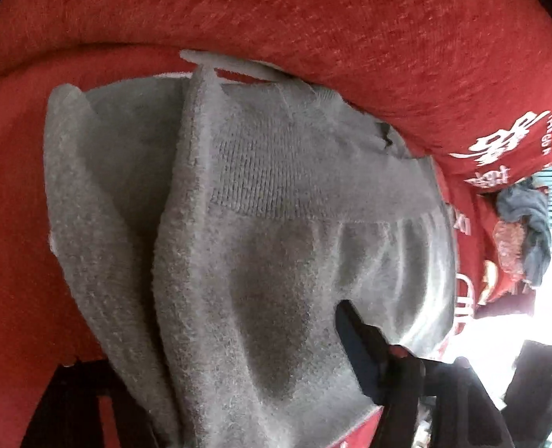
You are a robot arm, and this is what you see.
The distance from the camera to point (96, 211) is 3.7 in.
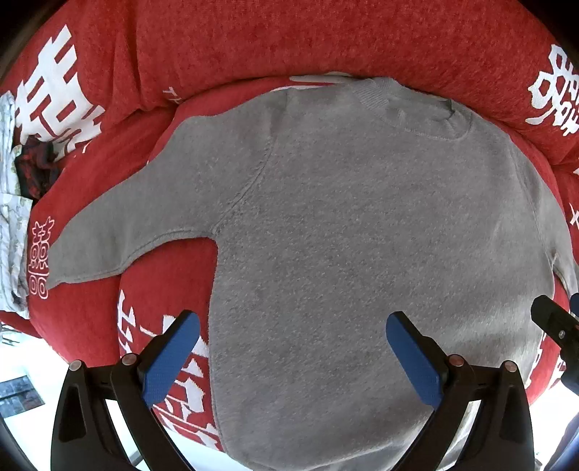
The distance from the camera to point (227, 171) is 7.8 in.
